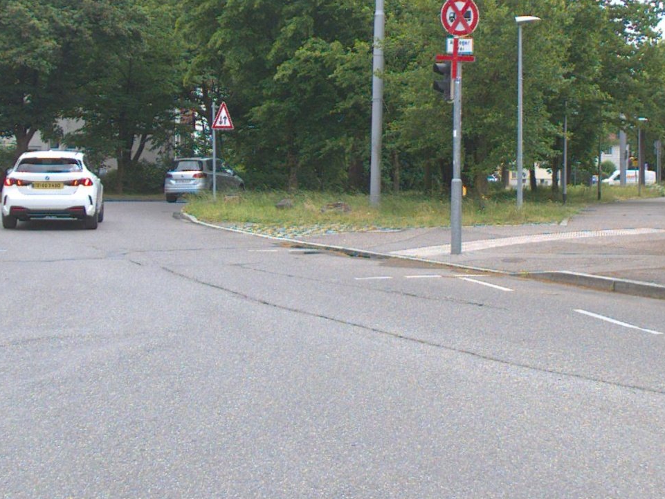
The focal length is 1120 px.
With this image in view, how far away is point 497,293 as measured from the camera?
12.7 meters

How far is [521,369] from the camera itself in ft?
26.3

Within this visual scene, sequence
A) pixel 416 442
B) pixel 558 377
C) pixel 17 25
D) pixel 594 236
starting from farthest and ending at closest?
pixel 17 25 → pixel 594 236 → pixel 558 377 → pixel 416 442

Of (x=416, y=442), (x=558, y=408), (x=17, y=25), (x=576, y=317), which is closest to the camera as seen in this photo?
(x=416, y=442)

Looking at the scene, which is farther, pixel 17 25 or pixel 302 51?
pixel 17 25

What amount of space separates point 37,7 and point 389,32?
15.8m

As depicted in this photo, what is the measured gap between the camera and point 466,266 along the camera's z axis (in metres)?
15.7

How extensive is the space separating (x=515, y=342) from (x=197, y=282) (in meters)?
5.14

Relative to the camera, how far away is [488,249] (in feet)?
57.0

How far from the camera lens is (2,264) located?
588 inches

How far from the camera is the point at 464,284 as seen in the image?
13363 mm

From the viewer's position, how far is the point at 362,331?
9602 mm

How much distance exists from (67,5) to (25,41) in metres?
2.23

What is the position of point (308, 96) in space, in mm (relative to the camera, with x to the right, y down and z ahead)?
(-653, -3984, 30324)

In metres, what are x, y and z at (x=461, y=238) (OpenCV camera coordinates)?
(2.17, -0.18, 18.80)

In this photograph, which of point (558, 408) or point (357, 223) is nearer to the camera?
point (558, 408)

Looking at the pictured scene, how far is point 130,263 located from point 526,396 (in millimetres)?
9267

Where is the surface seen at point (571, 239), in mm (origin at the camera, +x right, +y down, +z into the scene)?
(3886, -150, 18108)

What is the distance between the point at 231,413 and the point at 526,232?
13502mm

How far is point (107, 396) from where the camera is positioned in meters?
7.06

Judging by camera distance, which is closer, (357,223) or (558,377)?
(558,377)

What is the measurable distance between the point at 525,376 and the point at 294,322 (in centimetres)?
294

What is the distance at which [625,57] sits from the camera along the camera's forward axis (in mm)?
42046
